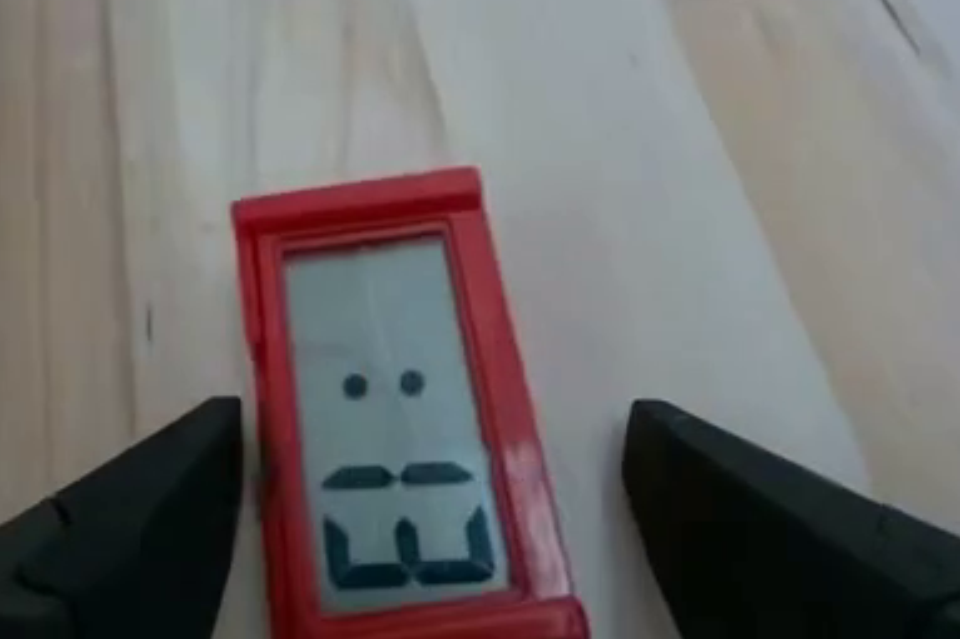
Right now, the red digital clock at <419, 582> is 30mm from the gripper tips.
